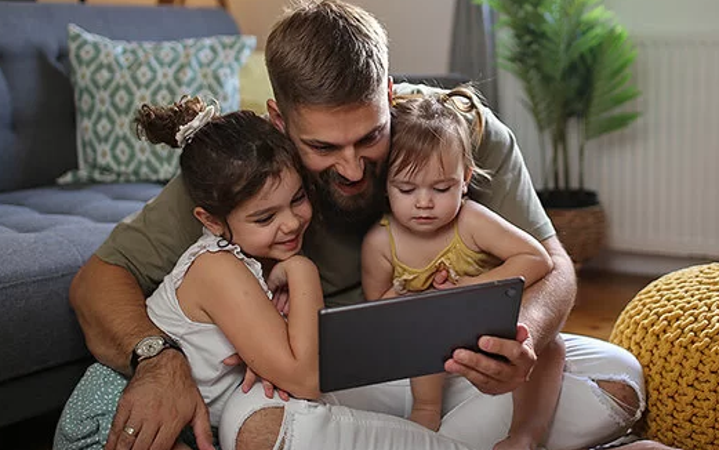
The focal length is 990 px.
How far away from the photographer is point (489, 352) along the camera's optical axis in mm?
1332

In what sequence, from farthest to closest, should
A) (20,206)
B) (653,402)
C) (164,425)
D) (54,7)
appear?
1. (54,7)
2. (20,206)
3. (653,402)
4. (164,425)

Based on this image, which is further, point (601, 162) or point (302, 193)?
point (601, 162)

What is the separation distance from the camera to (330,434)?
1.44 metres

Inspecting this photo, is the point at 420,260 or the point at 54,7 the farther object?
the point at 54,7

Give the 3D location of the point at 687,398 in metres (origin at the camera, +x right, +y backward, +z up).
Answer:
(0.55, -1.63, -0.29)

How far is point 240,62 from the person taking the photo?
2.73 m

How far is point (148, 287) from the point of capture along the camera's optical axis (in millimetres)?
1653

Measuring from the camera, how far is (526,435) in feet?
5.08

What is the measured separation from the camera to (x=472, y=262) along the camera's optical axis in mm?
1612

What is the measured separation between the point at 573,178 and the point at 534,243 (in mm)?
1723

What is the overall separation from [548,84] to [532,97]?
0.08 m

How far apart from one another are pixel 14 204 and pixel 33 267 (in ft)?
2.01

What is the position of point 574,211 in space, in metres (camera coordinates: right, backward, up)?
(0.65, -2.97, 0.04)

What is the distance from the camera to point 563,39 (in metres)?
2.89

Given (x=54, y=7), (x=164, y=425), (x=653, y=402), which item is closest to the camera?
(x=164, y=425)

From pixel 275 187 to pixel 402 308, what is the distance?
0.31m

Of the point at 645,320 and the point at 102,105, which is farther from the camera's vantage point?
the point at 102,105

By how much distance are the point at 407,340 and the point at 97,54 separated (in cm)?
168

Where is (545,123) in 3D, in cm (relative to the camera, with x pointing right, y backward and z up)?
(58, -307, 32)

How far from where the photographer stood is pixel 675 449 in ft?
5.19

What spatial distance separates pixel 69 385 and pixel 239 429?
0.58m

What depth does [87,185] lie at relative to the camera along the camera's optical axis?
2.61 meters
